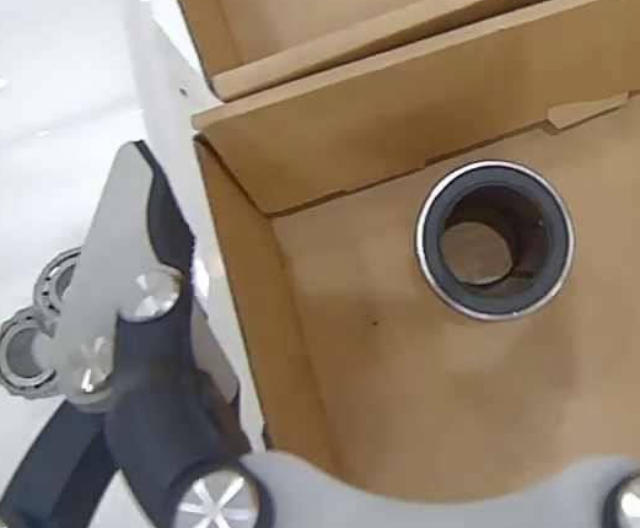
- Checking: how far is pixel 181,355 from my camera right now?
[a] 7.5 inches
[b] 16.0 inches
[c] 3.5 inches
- [c] 3.5 inches
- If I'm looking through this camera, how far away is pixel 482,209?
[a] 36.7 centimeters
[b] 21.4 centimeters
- [b] 21.4 centimeters
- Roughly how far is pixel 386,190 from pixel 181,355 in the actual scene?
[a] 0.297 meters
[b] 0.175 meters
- [b] 0.175 meters
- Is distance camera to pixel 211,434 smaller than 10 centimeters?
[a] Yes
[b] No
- [a] Yes
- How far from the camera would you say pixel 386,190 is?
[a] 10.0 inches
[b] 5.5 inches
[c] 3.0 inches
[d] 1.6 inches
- [a] 10.0 inches
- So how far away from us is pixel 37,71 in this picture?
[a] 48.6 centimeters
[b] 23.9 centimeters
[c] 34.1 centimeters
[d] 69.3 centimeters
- [b] 23.9 centimeters
